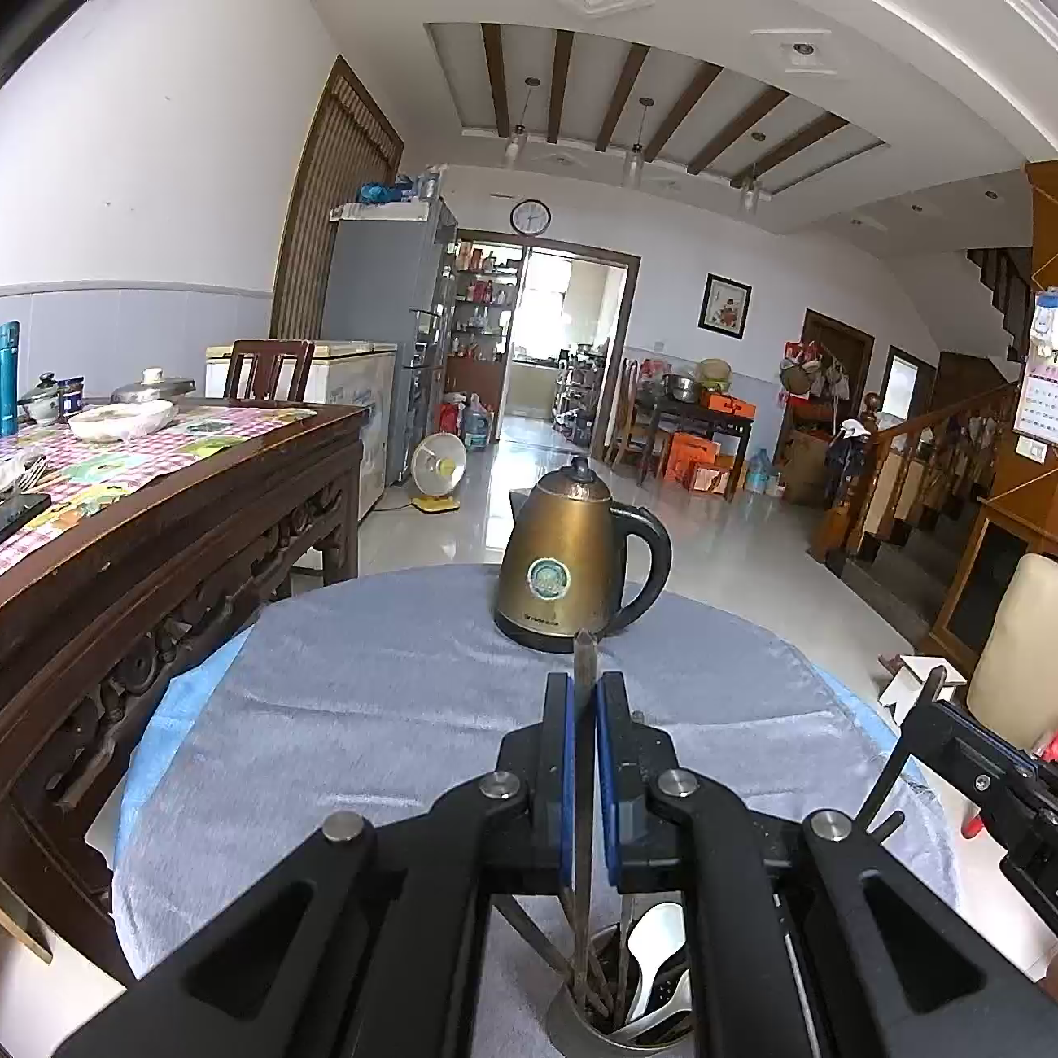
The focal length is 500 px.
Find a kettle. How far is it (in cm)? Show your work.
Position in the image: (577, 570)
Edges: (507, 544), (669, 570)
Span in pixels = √((669 − 507)² + (570 − 544)²) = 164 px
True span ≈ 20.7 cm
Distance = focal length × true span ÷ span in pixels = 500 × 20.7 ÷ 164 = 63.1 cm
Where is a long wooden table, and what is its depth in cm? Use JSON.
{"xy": [169, 521], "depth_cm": 36.3}
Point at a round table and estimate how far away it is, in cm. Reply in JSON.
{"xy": [350, 699], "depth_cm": 46.7}
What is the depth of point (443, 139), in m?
2.855
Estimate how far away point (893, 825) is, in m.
0.166
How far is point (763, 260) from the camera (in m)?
4.071
